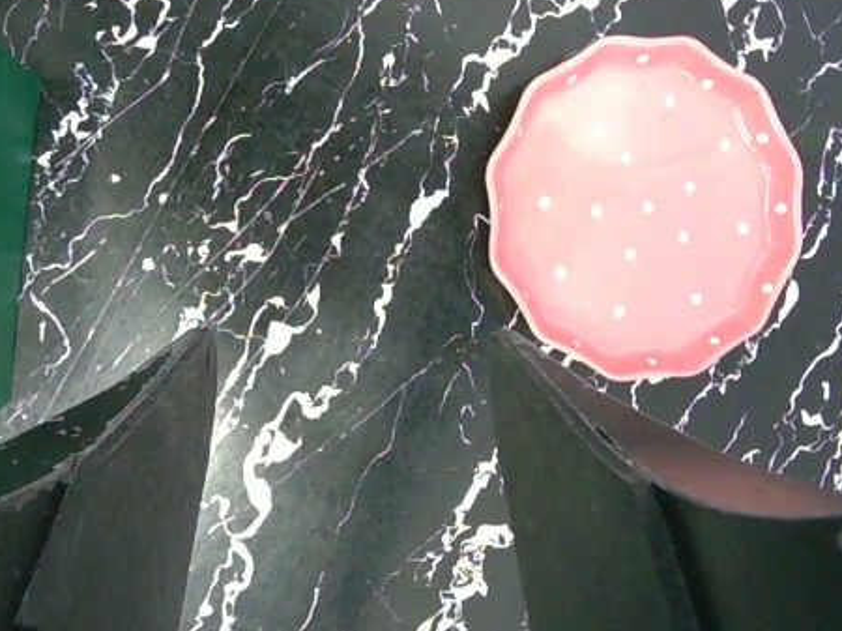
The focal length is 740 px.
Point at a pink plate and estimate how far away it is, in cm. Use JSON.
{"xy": [644, 171], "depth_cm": 42.8}
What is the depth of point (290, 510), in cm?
41.0
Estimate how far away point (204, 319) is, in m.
0.40
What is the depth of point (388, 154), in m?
0.41
